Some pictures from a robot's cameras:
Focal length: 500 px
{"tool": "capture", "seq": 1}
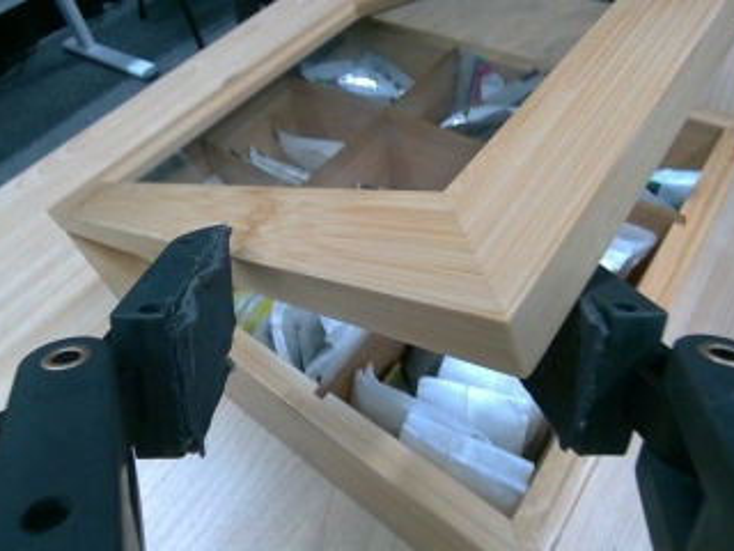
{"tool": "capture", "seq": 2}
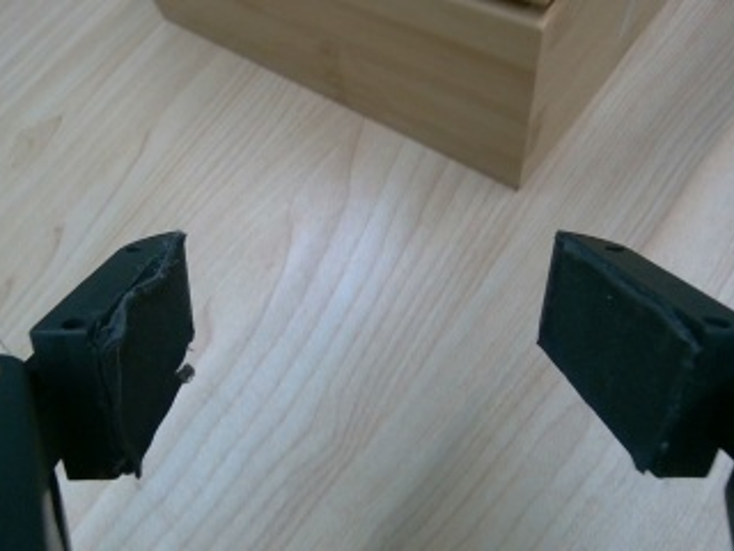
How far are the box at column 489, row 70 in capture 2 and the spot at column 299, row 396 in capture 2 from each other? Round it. 12 centimetres
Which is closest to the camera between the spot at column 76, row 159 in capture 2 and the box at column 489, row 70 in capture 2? the box at column 489, row 70 in capture 2
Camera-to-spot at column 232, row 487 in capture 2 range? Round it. 17 centimetres
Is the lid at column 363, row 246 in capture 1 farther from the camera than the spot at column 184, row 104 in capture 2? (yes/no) no
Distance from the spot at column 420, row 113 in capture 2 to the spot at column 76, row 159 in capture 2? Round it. 18 centimetres
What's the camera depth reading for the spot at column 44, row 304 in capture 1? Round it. 29 centimetres
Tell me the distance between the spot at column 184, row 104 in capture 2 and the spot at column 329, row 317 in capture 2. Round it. 14 centimetres
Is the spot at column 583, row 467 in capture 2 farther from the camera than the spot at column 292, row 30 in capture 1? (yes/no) no
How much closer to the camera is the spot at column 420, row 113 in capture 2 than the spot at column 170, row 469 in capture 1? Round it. 3 centimetres
